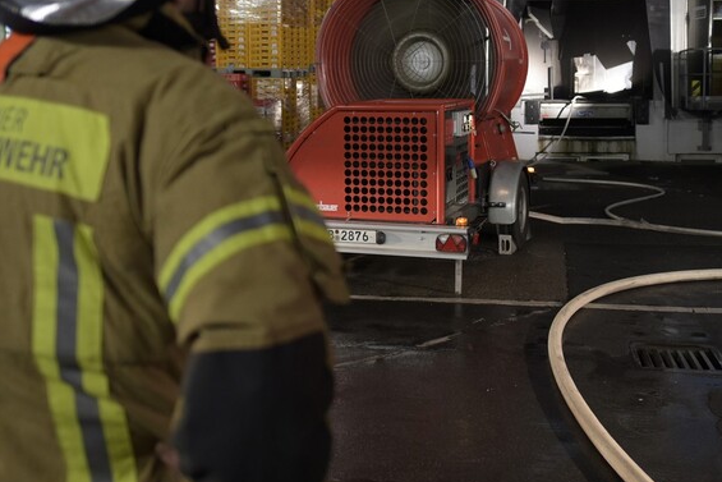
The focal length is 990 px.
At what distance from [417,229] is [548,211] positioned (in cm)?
577

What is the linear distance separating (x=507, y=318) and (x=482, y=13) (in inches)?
107

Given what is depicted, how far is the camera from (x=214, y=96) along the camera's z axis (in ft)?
4.39

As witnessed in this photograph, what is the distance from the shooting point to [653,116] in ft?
67.0

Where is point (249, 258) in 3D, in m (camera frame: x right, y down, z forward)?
(-0.14, 0.02, 1.24)

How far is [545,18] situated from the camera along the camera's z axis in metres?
21.2

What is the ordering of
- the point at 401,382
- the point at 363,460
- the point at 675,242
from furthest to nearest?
the point at 675,242
the point at 401,382
the point at 363,460

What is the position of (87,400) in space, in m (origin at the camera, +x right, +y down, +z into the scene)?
(-0.39, 0.23, 1.42)

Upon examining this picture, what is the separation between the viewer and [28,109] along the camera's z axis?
1404mm

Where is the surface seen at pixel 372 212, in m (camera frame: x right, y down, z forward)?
(0.09, -0.22, 7.58)

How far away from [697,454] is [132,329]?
369 centimetres

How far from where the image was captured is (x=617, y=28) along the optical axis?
21.5 meters

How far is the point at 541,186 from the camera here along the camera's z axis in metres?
15.9

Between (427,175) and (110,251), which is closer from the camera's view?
(110,251)

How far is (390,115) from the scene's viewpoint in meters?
7.38

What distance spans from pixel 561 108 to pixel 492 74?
12.9 meters

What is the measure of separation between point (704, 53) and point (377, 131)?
44.4 ft

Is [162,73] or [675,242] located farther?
[675,242]

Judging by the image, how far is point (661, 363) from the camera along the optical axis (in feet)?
19.5

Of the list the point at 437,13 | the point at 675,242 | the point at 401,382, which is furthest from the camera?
the point at 675,242

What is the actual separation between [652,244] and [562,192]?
16.4 feet

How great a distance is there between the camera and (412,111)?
7.30 m

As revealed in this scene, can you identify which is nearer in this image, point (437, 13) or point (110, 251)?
point (110, 251)
